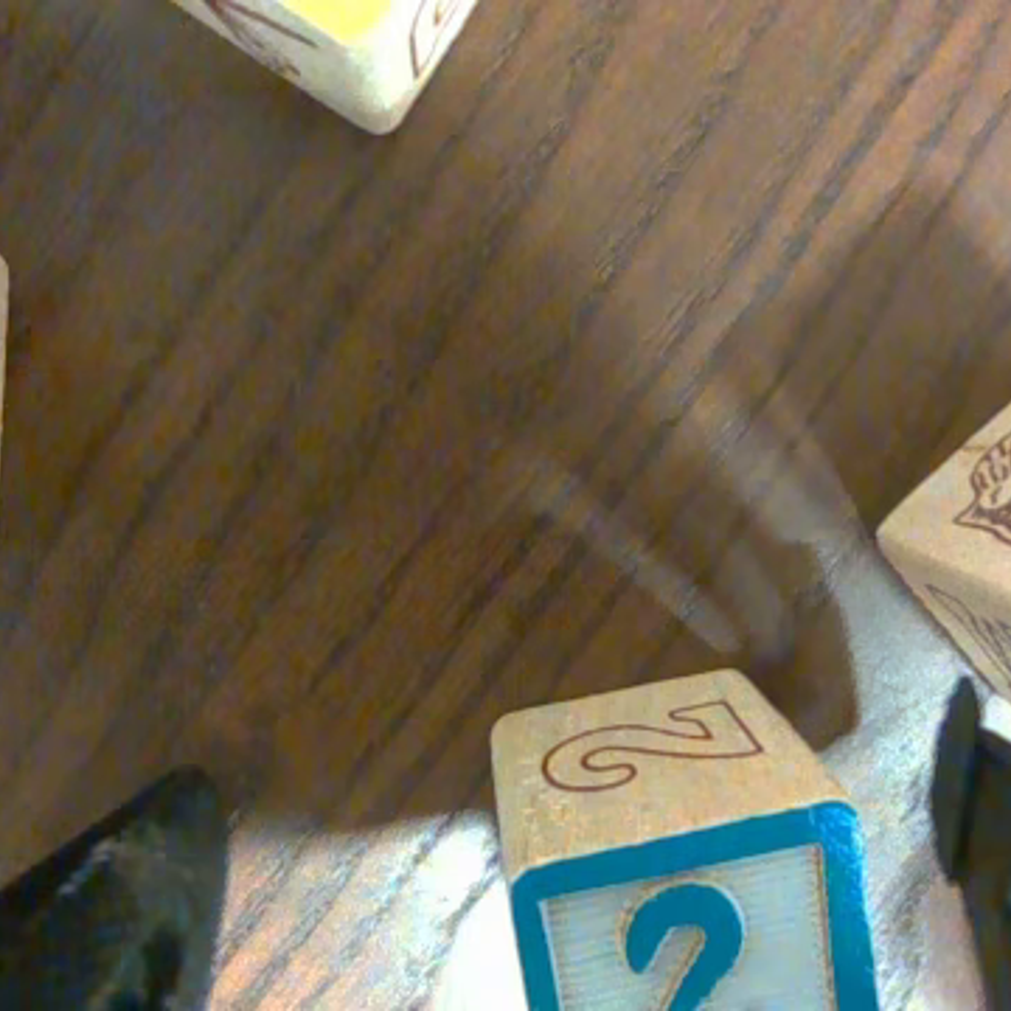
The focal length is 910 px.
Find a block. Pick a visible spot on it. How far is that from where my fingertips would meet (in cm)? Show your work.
Where the fingertips would meet: pixel (559, 835), depth ≈ 9.5 cm
Block: pixel (678, 818), depth ≈ 7.6 cm
Ahead = object depth - fingertip depth = 7.6 - 9.5 = -1.9 cm
Right of the fingertips ≈ 1.0 cm
Down from the fingertips ≈ -0.8 cm
Total distance = √(ahead² + right² + down²) = √((-1.9)² + 1.0² + (-0.8)²) = 2.3 cm
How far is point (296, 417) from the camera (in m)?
0.096
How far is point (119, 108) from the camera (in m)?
0.089
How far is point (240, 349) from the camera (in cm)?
9.4
